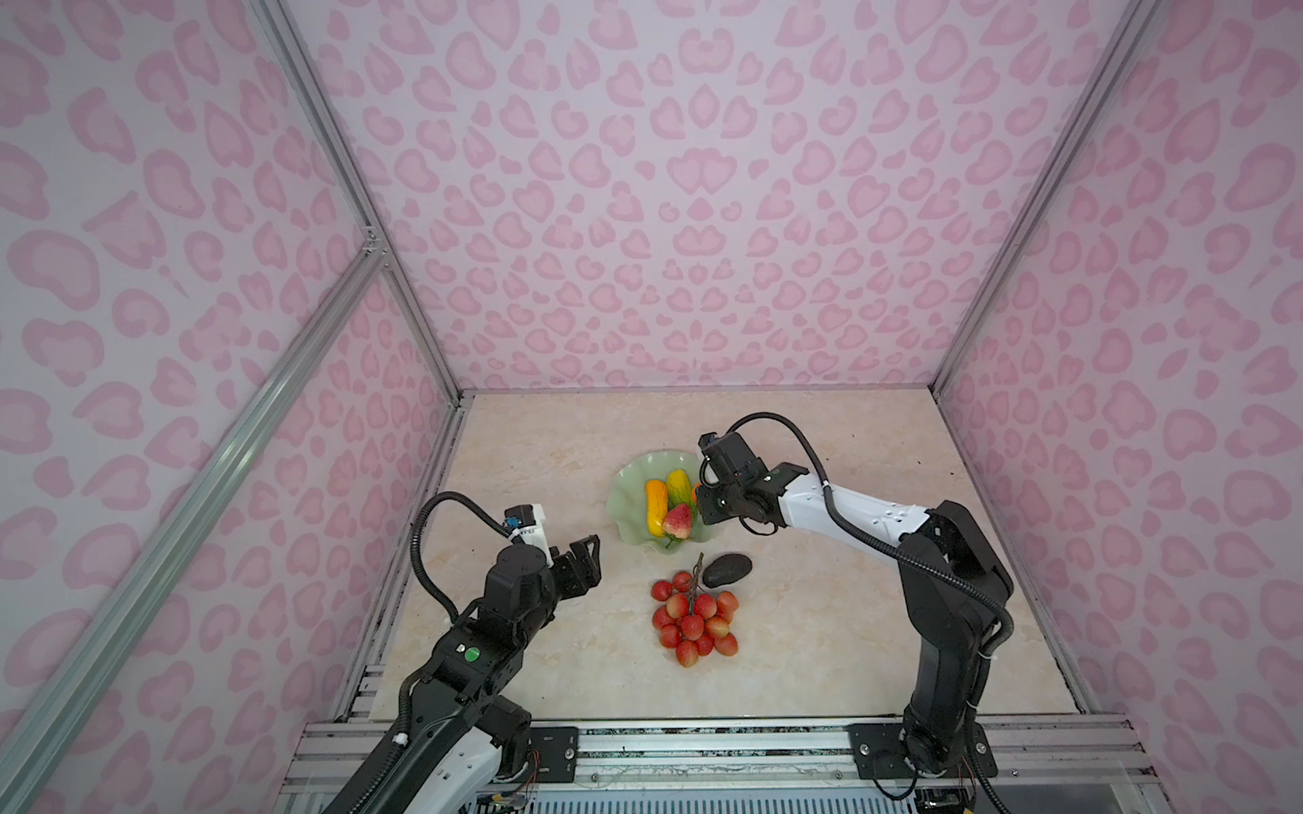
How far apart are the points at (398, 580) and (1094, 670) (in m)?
1.223
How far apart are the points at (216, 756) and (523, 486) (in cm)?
58.1
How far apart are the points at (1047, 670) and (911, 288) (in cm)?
74.1
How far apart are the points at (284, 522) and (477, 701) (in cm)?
45.2
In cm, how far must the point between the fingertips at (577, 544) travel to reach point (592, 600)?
16.6
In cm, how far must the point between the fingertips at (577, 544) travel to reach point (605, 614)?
17.4
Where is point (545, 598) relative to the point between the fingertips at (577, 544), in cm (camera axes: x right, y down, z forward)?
-0.4, 2.5, -18.4
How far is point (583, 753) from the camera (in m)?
0.762
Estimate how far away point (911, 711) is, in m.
0.650
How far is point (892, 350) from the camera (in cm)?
119.6
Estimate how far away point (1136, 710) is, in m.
0.773
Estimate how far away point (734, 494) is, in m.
0.761
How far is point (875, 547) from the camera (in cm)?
47.4
